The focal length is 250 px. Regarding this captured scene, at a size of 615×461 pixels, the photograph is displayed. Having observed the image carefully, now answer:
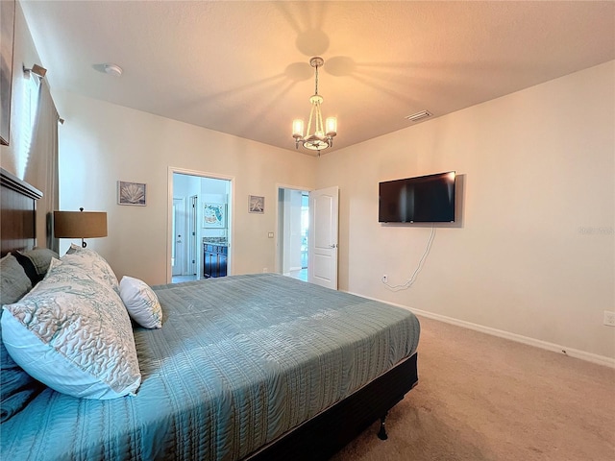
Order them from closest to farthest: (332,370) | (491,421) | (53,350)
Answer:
(53,350) → (332,370) → (491,421)

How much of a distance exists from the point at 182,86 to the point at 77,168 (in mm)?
1640

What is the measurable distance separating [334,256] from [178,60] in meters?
3.61

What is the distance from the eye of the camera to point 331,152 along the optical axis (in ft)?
16.2

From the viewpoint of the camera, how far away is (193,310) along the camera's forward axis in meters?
1.63

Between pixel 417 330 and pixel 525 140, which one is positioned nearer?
pixel 417 330

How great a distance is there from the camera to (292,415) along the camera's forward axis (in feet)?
3.32

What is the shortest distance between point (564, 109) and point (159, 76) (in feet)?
13.4

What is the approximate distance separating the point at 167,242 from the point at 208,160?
4.54 feet

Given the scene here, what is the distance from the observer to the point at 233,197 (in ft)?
13.6

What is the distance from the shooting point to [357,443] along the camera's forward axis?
1.43 metres

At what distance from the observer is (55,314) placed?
0.75 meters

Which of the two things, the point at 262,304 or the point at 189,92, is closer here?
the point at 262,304

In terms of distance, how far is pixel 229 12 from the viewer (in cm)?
179

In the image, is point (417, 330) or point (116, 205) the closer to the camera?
point (417, 330)

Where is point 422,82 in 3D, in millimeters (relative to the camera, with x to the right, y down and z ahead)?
(1189, -1538, 2570)

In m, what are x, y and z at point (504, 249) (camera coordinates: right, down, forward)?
(2.25, 0.21, 2.85)

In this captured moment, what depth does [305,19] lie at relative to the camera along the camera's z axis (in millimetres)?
1814

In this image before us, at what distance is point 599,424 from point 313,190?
4.55 metres

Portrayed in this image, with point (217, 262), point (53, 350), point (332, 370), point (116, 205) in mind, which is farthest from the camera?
point (217, 262)

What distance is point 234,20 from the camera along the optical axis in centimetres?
185

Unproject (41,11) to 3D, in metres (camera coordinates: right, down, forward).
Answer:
(-1.91, -1.58, 1.78)

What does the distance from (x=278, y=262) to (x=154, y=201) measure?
3.01 metres
